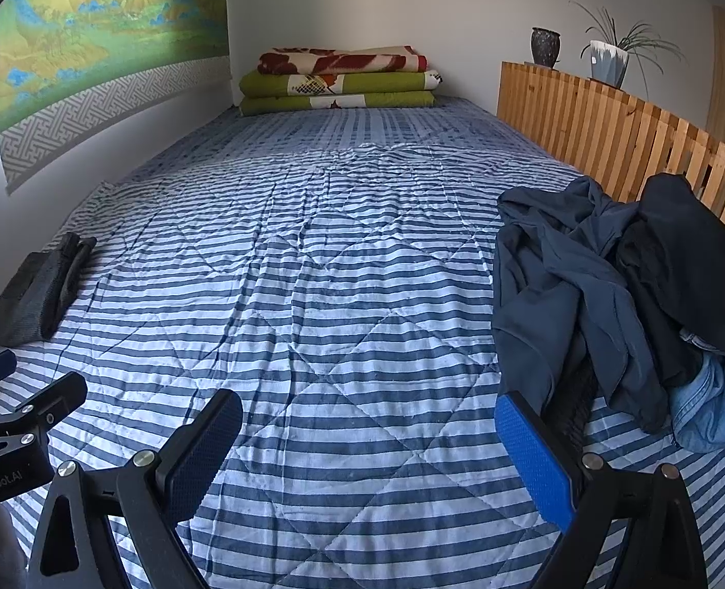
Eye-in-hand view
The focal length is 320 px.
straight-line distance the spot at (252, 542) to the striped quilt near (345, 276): 11.4 in
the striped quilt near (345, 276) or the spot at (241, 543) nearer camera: The spot at (241, 543)
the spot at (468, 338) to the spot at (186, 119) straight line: 62.3 in
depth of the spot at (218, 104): 58.0 in
